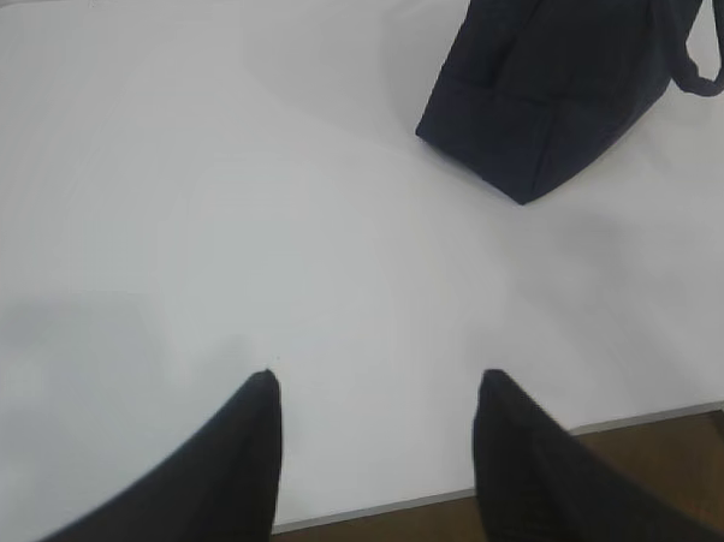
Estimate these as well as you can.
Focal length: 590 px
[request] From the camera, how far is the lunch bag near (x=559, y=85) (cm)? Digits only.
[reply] 44
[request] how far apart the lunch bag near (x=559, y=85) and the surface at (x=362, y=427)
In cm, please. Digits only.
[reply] 29
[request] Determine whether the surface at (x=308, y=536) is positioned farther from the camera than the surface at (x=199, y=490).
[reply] yes
